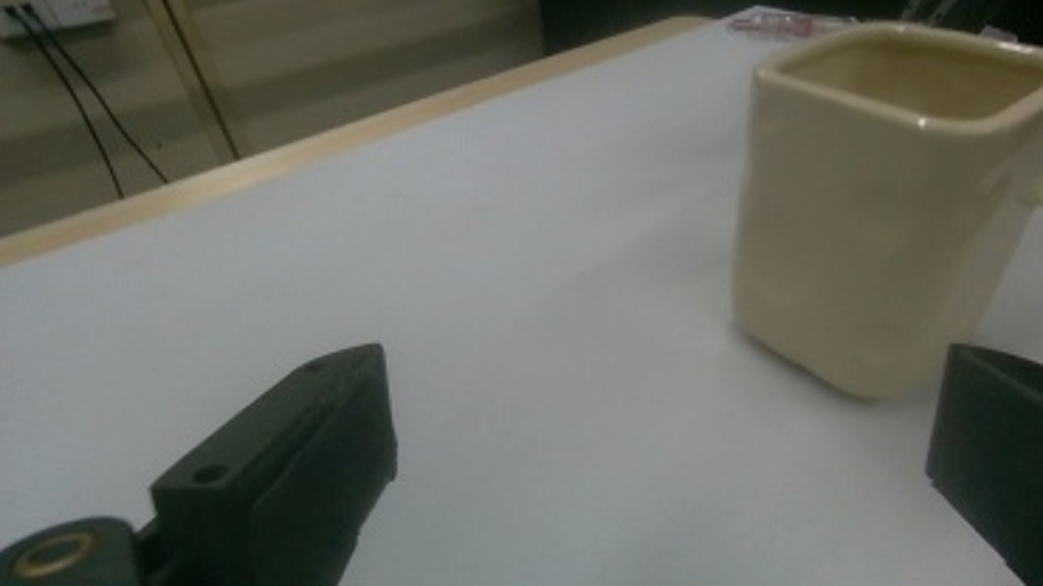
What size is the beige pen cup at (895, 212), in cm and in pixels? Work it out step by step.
Real size ≈ 13.2 cm
Endpoints: (860, 395), (930, 30)
Size in the image = √((930 - 860)² + (395 - 30)²) = 372 px
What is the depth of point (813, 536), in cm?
19.1
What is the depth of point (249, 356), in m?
0.267
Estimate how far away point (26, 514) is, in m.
0.210
